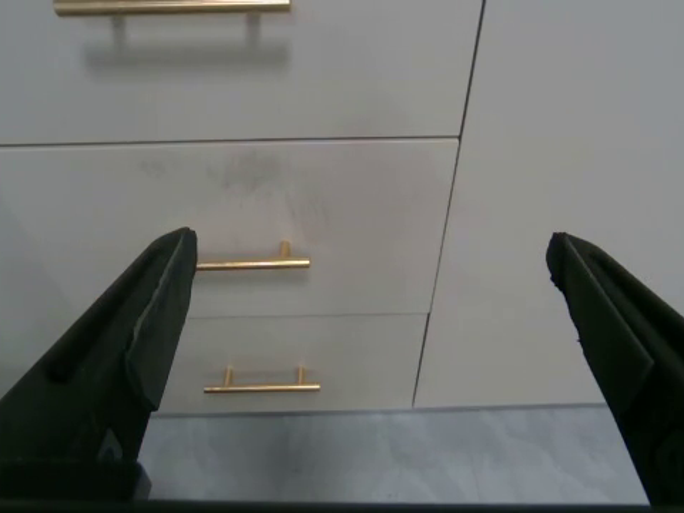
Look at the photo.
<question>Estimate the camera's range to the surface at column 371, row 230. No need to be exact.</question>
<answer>Roughly 19 in from the viewpoint.</answer>
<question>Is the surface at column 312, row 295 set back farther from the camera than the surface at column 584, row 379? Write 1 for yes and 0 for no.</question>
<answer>0</answer>
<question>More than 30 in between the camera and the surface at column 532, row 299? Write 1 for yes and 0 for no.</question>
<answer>0</answer>
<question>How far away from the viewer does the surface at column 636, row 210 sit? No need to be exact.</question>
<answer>The depth is 19 in.</answer>
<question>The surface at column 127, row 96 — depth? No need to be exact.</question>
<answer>Approximately 15 in.</answer>
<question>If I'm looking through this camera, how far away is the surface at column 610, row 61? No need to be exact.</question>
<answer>The surface at column 610, row 61 sits about 15 in away.</answer>
